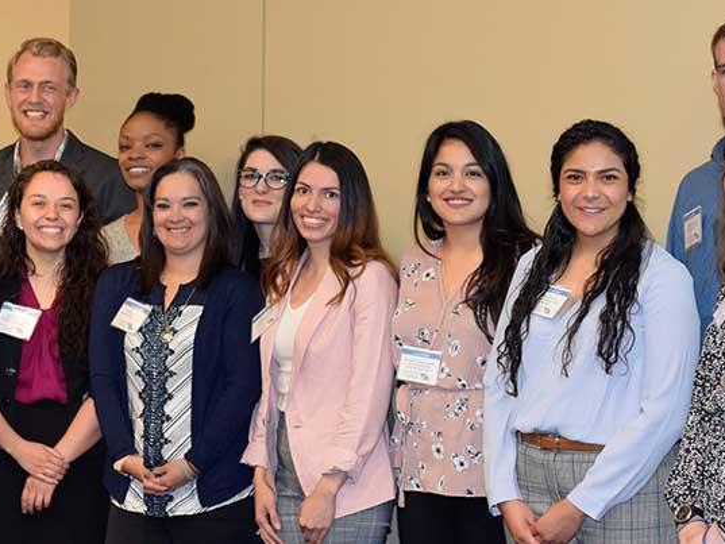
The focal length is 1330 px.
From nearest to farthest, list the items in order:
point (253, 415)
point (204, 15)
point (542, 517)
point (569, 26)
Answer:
point (542, 517) < point (253, 415) < point (569, 26) < point (204, 15)

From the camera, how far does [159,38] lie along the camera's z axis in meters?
6.14

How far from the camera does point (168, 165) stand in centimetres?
395

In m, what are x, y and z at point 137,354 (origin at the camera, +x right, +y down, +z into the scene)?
(-0.64, 0.23, 3.75)

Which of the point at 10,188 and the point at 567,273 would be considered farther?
the point at 10,188

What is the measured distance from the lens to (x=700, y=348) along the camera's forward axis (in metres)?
3.09

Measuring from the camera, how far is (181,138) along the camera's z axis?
5509mm

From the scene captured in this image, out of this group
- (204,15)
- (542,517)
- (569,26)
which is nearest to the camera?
(542,517)

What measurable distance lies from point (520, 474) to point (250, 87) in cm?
294

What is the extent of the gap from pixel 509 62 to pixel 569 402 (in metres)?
1.83

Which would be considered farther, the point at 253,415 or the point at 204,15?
the point at 204,15

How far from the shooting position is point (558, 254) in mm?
3335

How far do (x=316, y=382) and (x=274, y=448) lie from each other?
0.22 m

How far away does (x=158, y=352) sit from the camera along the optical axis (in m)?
3.72

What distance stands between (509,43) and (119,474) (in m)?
2.02

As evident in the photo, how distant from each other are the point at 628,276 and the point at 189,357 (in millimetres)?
1272

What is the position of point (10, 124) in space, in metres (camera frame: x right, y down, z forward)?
(-1.83, -0.76, 6.84)

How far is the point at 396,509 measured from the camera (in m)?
3.66

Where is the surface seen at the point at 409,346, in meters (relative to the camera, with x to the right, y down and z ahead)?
(0.12, 0.20, 3.51)

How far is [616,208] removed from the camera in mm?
3211

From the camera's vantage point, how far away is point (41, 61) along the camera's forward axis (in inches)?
190

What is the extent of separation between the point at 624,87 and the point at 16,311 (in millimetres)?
2021
